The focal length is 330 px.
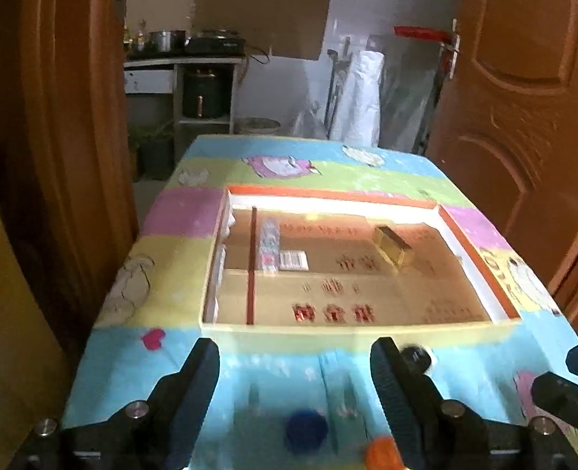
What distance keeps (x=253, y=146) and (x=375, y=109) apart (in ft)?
3.59

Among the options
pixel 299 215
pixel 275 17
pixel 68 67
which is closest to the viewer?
pixel 68 67

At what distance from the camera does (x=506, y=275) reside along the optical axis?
371 millimetres

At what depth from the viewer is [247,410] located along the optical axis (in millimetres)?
202

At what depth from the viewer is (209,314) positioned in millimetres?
252

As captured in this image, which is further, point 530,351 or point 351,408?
point 530,351

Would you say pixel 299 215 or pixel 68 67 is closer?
pixel 68 67

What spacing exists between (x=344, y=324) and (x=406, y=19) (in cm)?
238.2

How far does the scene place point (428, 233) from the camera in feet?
1.37

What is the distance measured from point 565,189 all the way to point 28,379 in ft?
2.94

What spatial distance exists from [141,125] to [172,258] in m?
1.81

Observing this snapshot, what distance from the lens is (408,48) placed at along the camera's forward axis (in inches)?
72.14

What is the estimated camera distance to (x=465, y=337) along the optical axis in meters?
0.25

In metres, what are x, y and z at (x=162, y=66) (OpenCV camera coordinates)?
(-0.676, -0.905, 1.502)

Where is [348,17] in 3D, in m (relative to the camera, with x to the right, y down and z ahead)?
(0.387, -1.474, 1.850)

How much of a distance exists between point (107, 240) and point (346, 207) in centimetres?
29.4

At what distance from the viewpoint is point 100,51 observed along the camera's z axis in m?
0.22

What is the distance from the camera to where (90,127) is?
23.7 cm

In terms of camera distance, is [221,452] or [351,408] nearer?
[221,452]

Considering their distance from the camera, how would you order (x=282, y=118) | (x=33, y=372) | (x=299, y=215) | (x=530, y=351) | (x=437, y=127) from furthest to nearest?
(x=282, y=118)
(x=437, y=127)
(x=299, y=215)
(x=530, y=351)
(x=33, y=372)

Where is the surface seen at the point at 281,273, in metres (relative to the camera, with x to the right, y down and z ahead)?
(-0.007, 0.038, 0.317)

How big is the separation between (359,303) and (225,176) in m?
0.31

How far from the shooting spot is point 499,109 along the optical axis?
2.532ft
